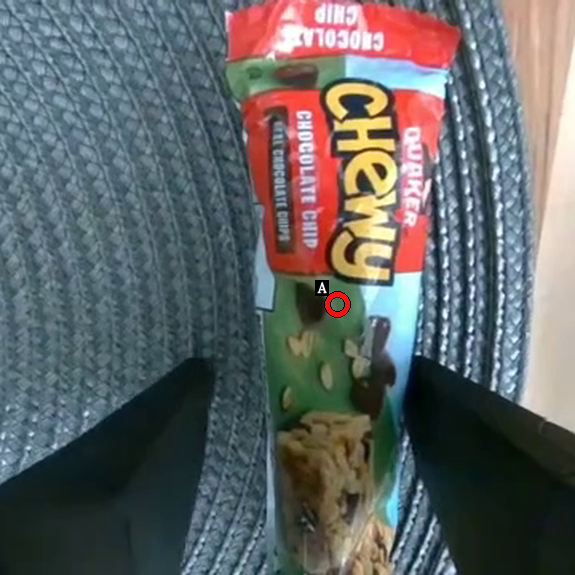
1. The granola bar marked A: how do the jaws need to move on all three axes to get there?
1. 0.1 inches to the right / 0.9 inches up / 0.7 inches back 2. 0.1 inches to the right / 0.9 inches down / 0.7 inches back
1
